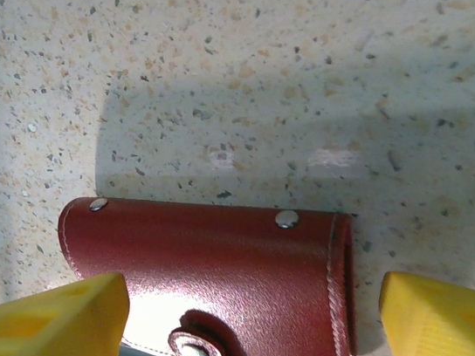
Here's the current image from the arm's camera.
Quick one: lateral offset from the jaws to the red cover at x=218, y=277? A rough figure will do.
Left 1 cm
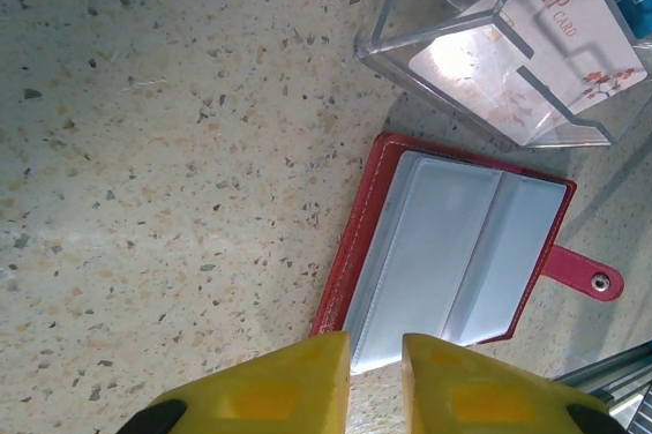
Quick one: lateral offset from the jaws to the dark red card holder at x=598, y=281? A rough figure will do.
Right 13 cm
